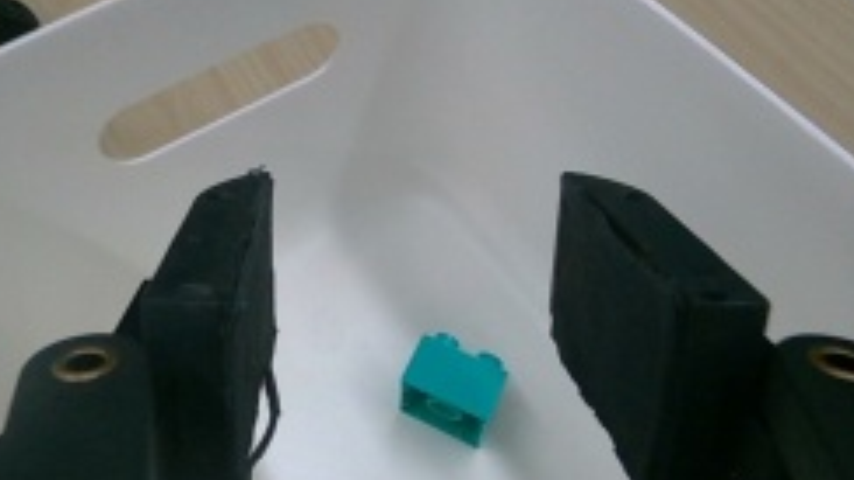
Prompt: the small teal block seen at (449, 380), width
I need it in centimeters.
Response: around 3.1 centimeters

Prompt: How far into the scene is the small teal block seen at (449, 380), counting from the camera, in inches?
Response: around 10.1 inches

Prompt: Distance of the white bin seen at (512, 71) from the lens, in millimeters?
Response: around 248 millimeters

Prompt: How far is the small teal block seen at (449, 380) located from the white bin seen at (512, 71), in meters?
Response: around 0.105 meters

